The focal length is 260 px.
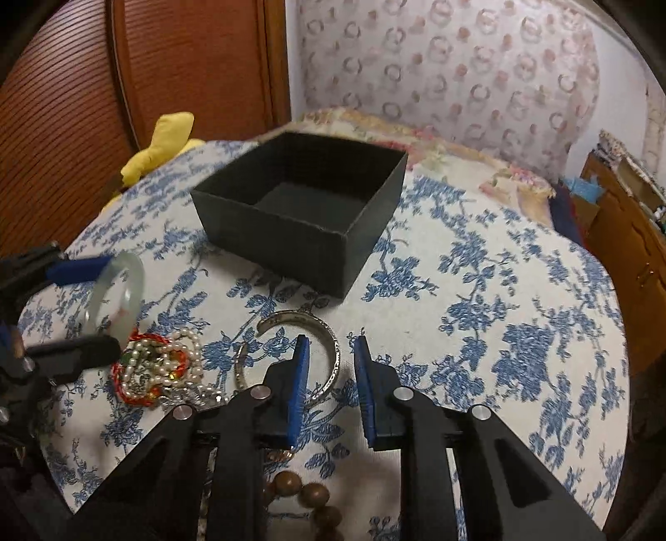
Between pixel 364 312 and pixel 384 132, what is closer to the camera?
pixel 364 312

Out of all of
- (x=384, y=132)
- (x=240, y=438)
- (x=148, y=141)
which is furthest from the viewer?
(x=384, y=132)

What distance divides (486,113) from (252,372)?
6.712 ft

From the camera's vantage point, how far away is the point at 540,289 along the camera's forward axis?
0.170 m

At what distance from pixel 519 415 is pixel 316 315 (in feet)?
0.490

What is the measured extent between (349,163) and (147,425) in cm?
26.5

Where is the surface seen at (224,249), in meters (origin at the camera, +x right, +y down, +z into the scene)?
(-0.089, -0.026, 0.198)

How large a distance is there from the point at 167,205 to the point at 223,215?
16.3 centimetres

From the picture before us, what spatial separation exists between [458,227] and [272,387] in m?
0.212

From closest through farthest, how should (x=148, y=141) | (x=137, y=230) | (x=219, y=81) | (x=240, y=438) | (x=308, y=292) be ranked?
(x=240, y=438) < (x=308, y=292) < (x=137, y=230) < (x=148, y=141) < (x=219, y=81)

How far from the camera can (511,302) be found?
0.163m

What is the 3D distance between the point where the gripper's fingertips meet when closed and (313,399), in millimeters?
29

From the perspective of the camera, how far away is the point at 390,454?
10.8cm

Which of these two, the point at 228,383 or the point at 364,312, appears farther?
the point at 364,312

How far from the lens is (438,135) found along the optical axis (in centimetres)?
160.9

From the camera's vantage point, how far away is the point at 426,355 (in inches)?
5.62

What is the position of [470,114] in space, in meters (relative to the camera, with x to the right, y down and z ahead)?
(0.995, -1.197, 1.358)

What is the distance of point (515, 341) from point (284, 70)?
89.79 inches

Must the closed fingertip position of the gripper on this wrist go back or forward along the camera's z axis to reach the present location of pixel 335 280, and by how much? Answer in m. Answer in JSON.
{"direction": "forward", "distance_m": 0.025}

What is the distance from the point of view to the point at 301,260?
6.11 inches

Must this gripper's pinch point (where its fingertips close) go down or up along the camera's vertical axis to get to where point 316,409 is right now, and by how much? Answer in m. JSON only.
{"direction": "down", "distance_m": 0.032}

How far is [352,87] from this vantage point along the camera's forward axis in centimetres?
160.1

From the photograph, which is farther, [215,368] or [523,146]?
[523,146]

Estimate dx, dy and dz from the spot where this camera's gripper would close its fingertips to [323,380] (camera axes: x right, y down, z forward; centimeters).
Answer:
(-0.6, 1.9, 0.6)

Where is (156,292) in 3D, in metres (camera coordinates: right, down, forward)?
(-0.144, 0.010, 0.174)

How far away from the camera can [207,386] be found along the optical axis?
128 millimetres

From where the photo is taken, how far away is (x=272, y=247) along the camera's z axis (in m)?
0.161
